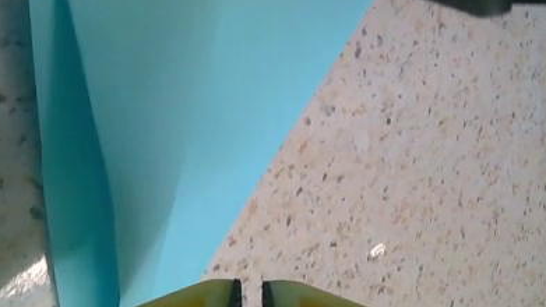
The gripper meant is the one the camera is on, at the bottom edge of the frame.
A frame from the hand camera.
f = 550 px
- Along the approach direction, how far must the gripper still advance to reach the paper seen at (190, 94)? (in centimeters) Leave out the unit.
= 4.0
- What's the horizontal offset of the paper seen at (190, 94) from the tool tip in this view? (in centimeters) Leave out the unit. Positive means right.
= -1.4
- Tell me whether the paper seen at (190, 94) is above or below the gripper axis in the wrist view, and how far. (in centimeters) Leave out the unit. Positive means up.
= +2.1
